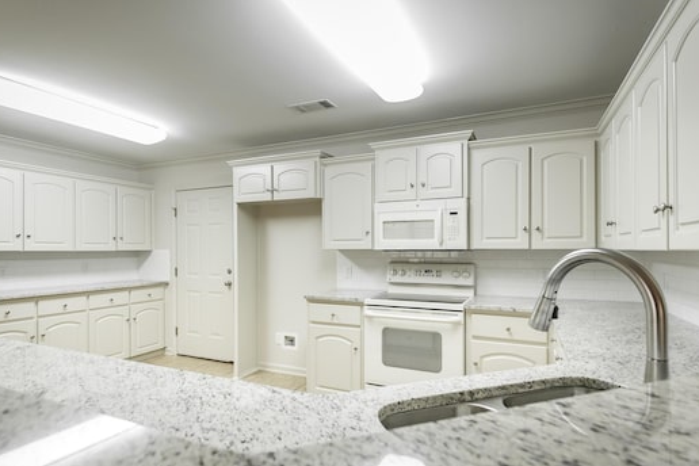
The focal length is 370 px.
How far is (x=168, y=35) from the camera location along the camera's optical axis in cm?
191

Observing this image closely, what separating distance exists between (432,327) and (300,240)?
174 centimetres

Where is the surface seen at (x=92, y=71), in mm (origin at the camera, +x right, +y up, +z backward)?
(-1522, 957, -2232)

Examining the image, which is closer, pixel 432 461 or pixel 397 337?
pixel 432 461

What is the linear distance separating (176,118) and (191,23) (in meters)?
1.42

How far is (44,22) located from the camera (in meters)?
1.77

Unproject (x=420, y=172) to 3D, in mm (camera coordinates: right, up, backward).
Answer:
(563, 472, -2944)

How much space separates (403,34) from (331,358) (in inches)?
93.3

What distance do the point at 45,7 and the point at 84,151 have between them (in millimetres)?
2898

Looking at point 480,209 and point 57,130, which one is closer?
point 480,209

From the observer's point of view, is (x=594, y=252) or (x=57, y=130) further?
(x=57, y=130)

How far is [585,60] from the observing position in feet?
7.21

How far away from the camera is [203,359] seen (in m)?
4.25

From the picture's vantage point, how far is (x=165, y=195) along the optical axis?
4565 millimetres

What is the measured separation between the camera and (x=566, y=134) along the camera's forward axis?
2595 mm

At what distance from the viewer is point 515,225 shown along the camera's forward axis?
2719 mm

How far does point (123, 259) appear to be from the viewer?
4591mm

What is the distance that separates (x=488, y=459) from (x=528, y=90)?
9.02ft

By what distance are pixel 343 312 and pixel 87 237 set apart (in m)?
2.91

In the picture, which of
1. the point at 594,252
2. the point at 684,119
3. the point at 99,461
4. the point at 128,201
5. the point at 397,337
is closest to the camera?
the point at 99,461

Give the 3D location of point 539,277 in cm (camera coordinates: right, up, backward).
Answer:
(150, -35, -290)

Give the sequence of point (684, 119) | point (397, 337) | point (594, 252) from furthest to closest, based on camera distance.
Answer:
point (397, 337), point (684, 119), point (594, 252)

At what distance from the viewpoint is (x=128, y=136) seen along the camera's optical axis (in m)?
3.03
